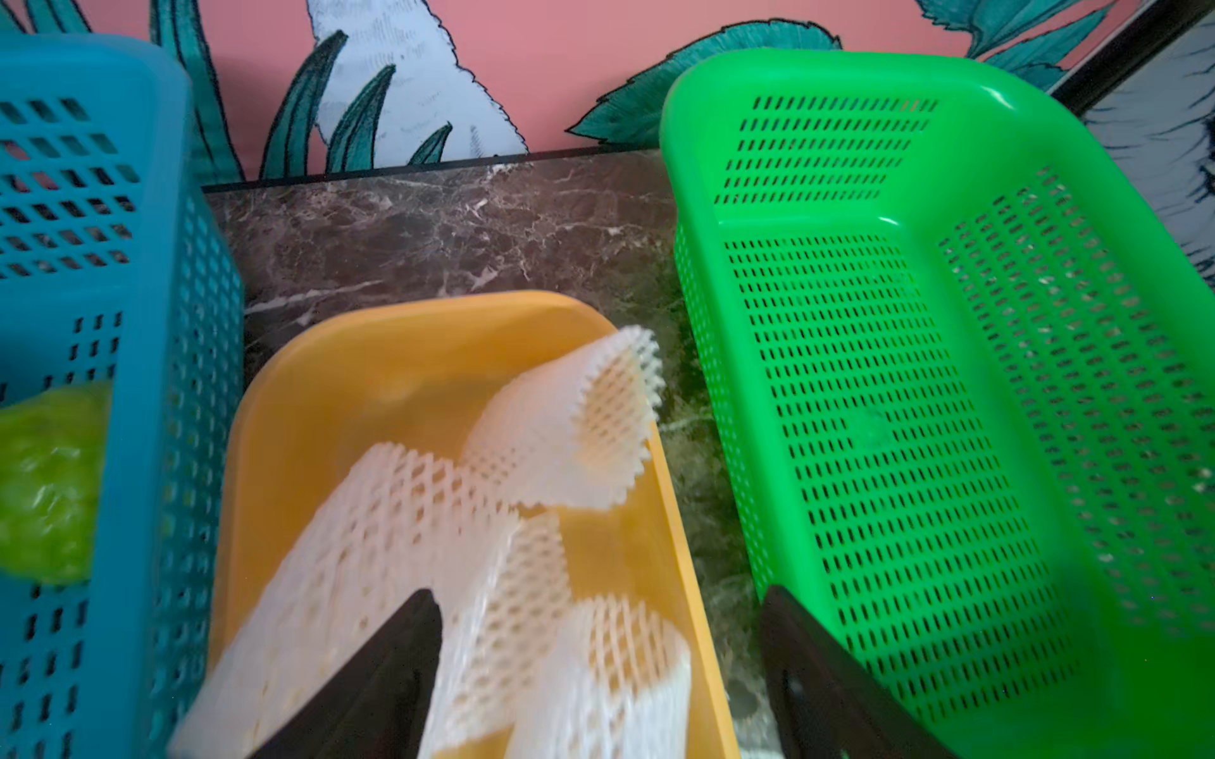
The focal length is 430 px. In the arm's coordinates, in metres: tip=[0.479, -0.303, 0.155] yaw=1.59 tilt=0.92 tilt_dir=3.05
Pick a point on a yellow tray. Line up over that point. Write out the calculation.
Yellow tray: at (315, 394)
Where the gripper would land: (558, 596)
Error right in the picture ~ -0.115 m
Error up in the picture ~ 0.077 m
Picture right, in the arm's axes = (cos(yaw), sin(yaw)) = (cos(1.59), sin(1.59)) = (-0.019, 1.000)
Picture up, in the arm's axes = (-sin(yaw), cos(yaw)) = (-1.000, -0.019)
Move = error right * picture right + error up * picture up = -0.115 * (-0.019, 1.000) + 0.077 * (-1.000, -0.019) = (-0.075, -0.116) m
Goal = tip + move = (0.479, -0.303) + (-0.075, -0.116) = (0.404, -0.419) m
Length of the move = sqrt((-0.075)**2 + (-0.116)**2) = 0.138 m
Already lined up (within 0.02 m)? 0.138 >= 0.02, so no
